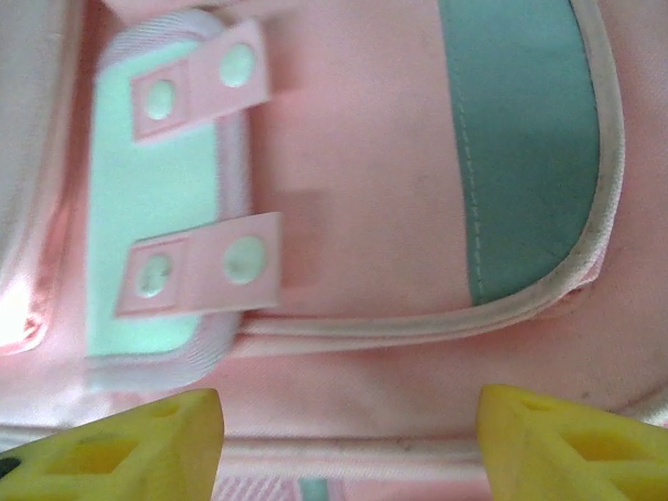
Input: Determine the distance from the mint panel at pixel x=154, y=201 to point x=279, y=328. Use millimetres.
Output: 60
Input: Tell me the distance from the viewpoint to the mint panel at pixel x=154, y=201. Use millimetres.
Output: 139
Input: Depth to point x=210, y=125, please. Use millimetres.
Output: 135
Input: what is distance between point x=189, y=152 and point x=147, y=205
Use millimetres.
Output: 22
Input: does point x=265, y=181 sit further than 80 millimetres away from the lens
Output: yes
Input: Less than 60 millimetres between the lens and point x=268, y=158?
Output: no
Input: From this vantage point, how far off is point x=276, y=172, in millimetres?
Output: 131
